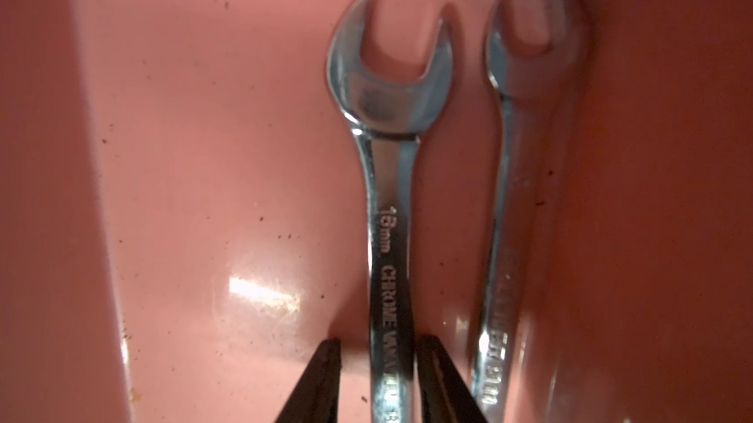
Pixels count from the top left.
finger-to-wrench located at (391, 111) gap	2.8 inches
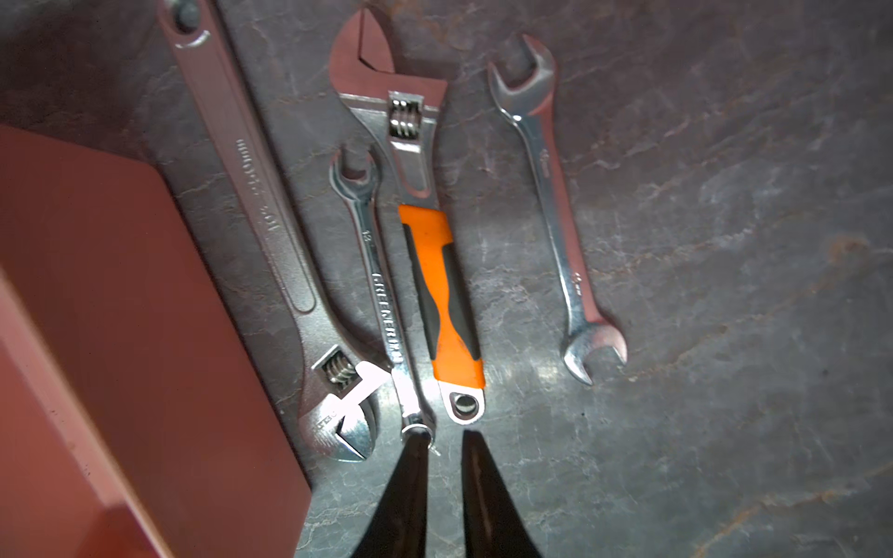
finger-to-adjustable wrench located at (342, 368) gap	4.0 inches
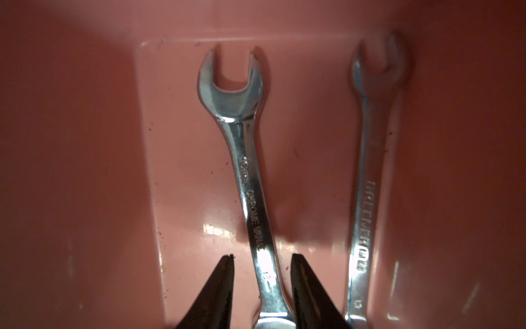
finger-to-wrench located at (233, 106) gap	3.1 inches
